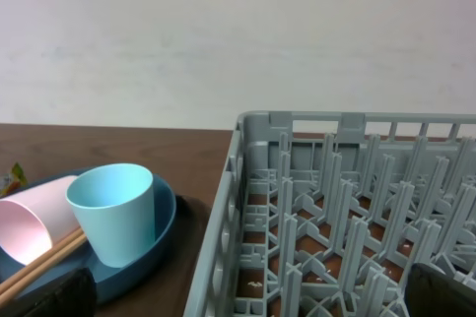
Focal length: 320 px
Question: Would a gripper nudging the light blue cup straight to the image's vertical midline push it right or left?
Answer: Right.

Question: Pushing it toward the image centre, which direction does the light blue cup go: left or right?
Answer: Right.

